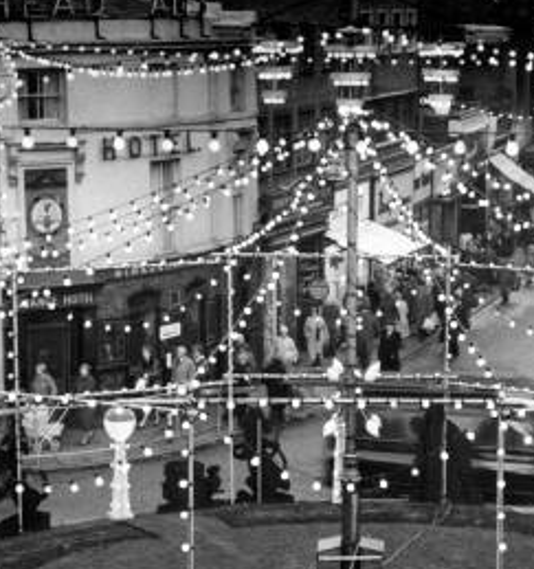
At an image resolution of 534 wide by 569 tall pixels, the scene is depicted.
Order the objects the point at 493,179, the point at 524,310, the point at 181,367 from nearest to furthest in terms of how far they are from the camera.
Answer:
the point at 181,367 < the point at 524,310 < the point at 493,179

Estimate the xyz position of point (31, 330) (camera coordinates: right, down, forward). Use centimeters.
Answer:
(-476, 95, 3733)

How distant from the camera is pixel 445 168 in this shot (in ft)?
188

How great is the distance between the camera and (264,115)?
47.6m

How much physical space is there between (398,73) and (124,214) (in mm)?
23326

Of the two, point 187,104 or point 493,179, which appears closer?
point 187,104

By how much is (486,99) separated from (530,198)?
10250mm

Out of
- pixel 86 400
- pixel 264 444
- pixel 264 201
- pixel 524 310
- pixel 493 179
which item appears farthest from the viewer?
pixel 493 179

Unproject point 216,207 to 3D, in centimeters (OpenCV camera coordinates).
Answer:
(-113, -173, 4149)

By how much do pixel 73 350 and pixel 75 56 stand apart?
19.9 ft

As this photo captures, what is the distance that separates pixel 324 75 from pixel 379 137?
352cm

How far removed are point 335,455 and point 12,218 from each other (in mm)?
10384

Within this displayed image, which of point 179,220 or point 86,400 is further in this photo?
point 179,220

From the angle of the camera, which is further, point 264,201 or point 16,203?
point 264,201

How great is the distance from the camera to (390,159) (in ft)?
183

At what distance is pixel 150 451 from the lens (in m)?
34.2

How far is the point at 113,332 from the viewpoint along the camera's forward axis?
1517 inches

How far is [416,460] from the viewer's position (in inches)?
1147

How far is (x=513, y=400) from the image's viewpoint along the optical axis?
89.4 feet

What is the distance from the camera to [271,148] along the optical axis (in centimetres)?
4582

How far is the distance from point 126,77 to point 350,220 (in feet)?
68.7

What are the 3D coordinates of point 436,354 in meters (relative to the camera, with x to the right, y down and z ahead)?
(4.33, 1.79, 46.46)

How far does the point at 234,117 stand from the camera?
42.7 metres
